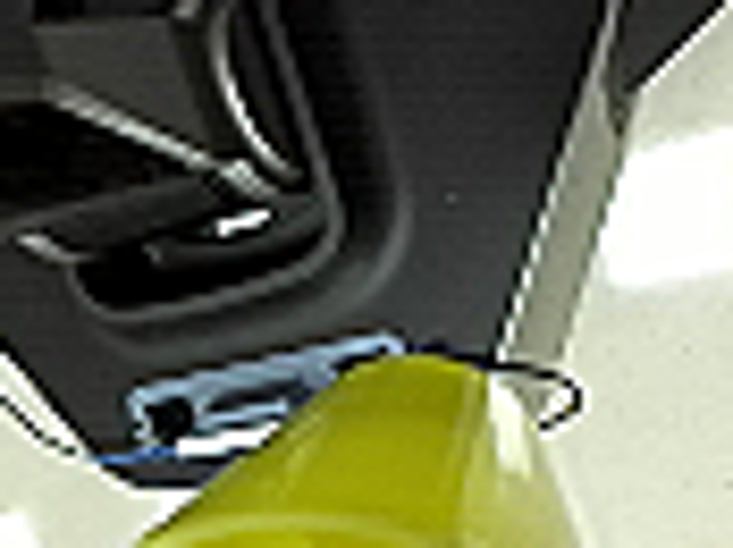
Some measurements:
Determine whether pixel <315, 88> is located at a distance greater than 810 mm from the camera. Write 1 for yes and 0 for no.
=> 0
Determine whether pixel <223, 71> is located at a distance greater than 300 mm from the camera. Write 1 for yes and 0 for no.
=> 1
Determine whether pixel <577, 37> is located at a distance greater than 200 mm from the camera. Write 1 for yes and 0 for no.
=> 1
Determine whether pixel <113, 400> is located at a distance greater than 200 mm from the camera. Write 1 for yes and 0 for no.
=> 1
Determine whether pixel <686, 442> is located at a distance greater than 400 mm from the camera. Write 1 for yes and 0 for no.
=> 1
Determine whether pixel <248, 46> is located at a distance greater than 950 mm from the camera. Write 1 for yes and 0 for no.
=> 0
